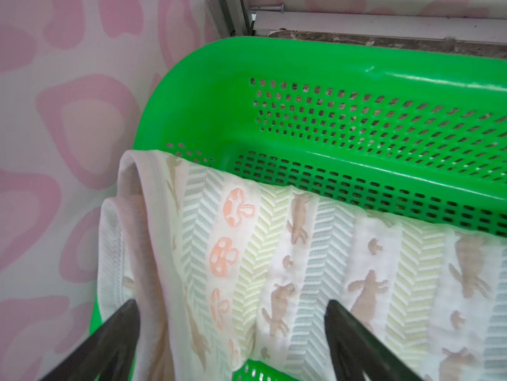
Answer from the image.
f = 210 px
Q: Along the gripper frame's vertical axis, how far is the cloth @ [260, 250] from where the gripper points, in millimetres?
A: down by 37 millimetres
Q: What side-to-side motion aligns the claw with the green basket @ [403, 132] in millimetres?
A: right by 119 millimetres
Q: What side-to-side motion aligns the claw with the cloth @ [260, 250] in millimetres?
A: right by 28 millimetres
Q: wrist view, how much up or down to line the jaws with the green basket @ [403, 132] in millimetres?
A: up by 56 millimetres
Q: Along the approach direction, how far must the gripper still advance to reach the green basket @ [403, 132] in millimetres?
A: 81 millimetres
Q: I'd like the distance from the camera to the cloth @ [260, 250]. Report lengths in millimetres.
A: 182 millimetres
